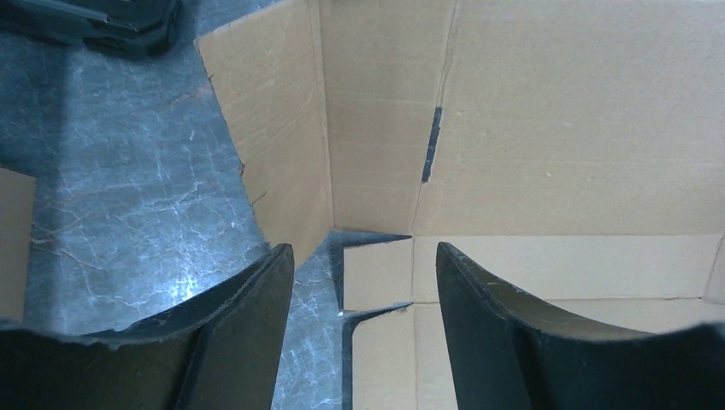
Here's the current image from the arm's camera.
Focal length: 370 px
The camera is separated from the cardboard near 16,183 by 218mm.
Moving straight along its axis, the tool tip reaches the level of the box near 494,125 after 88mm.
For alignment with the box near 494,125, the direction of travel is right.
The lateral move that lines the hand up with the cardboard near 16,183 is 207mm to the left.
